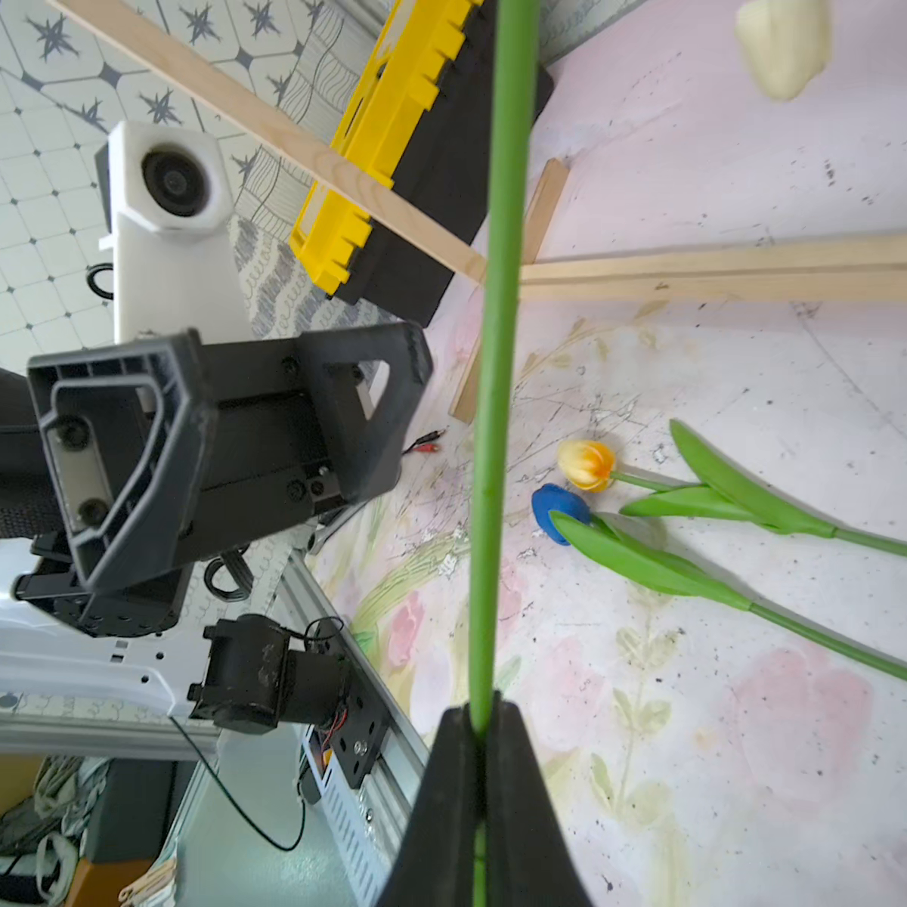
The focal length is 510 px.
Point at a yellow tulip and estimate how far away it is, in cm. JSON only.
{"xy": [583, 458], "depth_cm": 34.7}
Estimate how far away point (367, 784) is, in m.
0.46
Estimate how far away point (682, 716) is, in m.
0.27
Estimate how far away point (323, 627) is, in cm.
61.4
